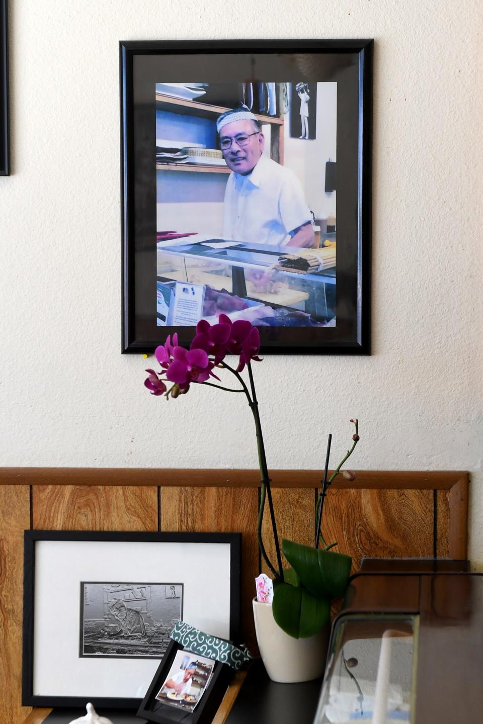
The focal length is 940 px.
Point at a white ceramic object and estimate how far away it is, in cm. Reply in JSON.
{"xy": [288, 649], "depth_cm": 151.0}
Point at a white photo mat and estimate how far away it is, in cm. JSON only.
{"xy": [110, 569], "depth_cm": 168.4}
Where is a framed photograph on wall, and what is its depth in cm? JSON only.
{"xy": [247, 192], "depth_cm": 168.2}
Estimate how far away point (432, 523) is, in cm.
166.1
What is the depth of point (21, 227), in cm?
171.7
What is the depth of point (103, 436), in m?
1.71
